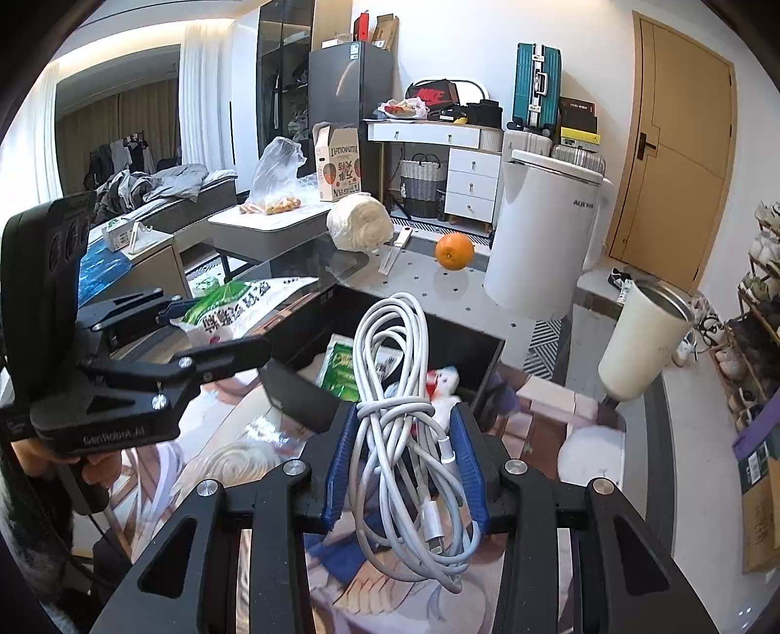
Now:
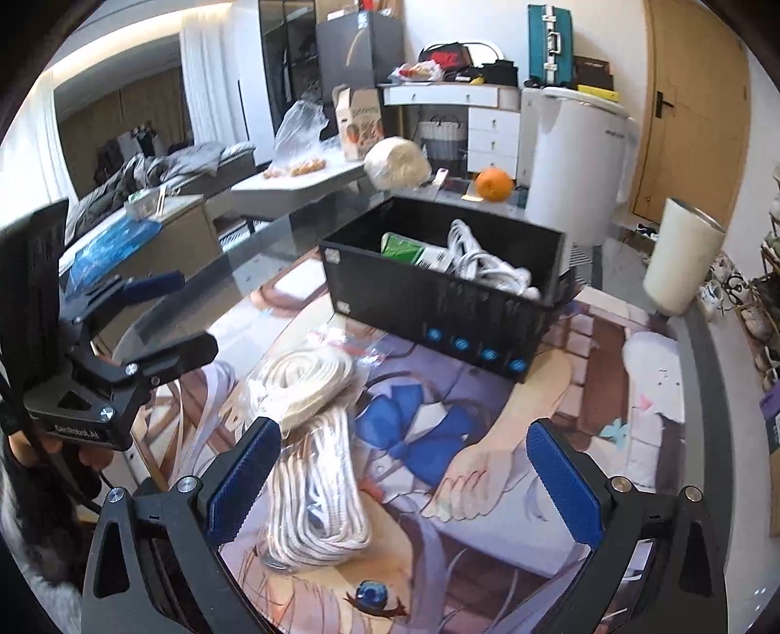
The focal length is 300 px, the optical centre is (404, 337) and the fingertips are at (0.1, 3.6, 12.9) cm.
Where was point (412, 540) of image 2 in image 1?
[325, 624]
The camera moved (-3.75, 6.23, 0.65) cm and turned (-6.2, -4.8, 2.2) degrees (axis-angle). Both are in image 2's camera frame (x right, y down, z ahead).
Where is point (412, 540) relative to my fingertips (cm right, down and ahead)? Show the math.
Match in image 1: (325, 624)
Lens distortion: too large to triangulate
Depth ≈ 13.7 cm
Right of the camera ≈ 0.4 cm
Down from the camera ≈ 11.1 cm
From the fingertips = (right, down, depth) − fingertips = (0.4, 11.1, 13.7) − (0.1, 3.6, 12.9) = (0.3, 7.5, 0.8) cm
Between the fingers? no
